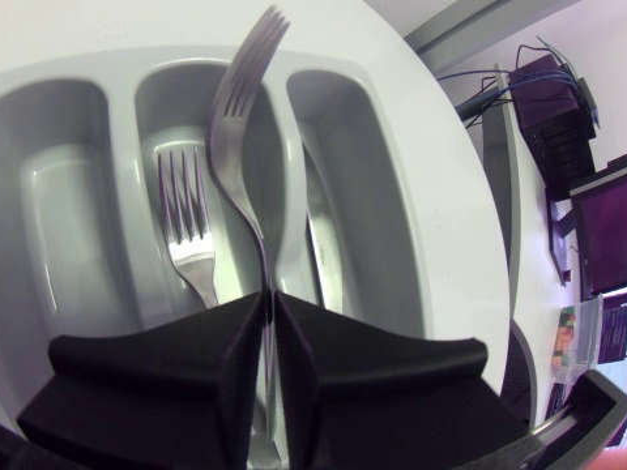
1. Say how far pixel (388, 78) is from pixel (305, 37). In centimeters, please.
I'd say 10 cm.
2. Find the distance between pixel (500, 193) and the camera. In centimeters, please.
Estimated at 57 cm.
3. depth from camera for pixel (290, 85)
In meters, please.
That's 0.13 m.
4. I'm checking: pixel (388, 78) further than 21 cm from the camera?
yep
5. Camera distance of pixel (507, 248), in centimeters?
It's about 49 cm away.
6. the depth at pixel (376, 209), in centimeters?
Approximately 17 cm.
